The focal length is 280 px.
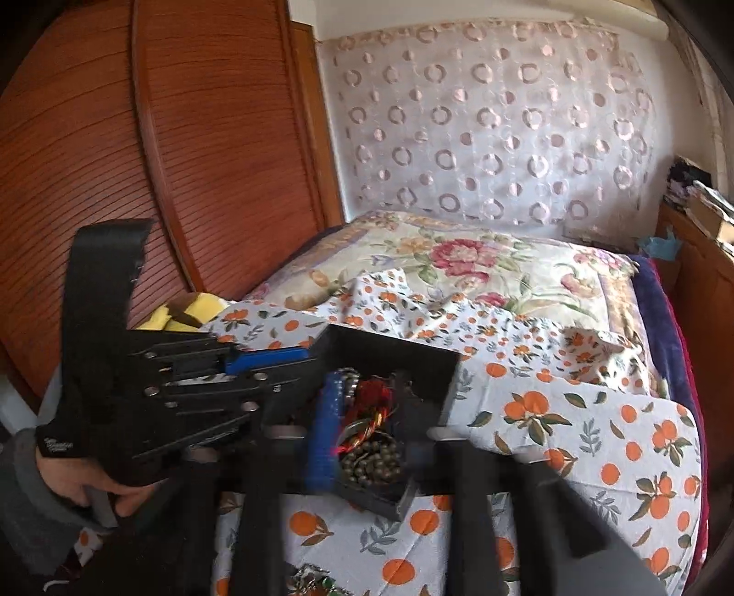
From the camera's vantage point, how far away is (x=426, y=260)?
1.045m

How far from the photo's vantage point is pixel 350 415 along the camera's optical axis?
237mm

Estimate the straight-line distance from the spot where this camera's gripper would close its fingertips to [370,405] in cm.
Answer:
11.5

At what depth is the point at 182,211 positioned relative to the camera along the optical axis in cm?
73.2

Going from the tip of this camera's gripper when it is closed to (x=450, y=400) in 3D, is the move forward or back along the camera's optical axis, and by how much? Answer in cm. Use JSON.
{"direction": "forward", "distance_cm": 6.9}

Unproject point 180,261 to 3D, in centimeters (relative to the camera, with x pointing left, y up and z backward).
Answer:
(61.0, 15.7, -77.8)

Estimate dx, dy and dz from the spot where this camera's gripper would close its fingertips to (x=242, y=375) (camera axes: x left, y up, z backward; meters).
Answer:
(0.070, -0.001, -0.017)

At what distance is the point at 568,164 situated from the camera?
4.227 feet

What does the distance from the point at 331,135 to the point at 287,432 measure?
2.402m

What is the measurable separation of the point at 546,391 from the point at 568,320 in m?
0.588

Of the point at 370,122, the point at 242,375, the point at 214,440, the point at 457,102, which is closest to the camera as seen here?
the point at 214,440

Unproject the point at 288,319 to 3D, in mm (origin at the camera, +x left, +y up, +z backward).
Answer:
(109, -15, -389)

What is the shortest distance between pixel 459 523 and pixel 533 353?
662 millimetres

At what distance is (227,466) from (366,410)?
18.1cm

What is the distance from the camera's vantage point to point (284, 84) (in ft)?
2.975

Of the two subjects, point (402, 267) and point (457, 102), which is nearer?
point (402, 267)

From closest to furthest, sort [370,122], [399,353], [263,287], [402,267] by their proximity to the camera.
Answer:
1. [399,353]
2. [263,287]
3. [402,267]
4. [370,122]

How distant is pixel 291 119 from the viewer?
1.019 m

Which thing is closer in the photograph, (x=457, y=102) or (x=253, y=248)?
(x=253, y=248)

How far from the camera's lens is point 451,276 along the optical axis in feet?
3.074

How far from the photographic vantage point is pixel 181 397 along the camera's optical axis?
0.108 meters

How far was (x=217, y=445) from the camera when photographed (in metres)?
0.099

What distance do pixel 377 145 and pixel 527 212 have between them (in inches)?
47.38

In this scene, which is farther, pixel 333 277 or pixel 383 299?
pixel 333 277

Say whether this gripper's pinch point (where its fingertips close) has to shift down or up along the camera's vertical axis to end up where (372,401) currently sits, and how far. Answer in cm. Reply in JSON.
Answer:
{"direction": "down", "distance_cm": 4.3}

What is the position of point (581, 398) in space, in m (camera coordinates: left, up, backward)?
(-0.208, -0.086, -0.204)

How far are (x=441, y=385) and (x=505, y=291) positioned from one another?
71.0 cm
